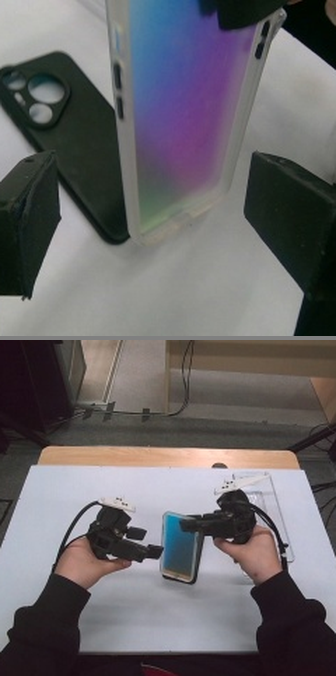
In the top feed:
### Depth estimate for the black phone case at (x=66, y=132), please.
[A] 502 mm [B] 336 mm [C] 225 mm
C

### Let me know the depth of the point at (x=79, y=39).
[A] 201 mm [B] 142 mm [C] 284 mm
C

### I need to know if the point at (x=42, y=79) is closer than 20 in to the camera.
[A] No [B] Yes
B

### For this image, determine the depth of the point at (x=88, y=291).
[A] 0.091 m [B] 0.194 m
B

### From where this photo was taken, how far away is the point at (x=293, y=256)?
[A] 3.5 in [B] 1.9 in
A

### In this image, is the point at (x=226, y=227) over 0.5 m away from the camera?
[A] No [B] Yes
A

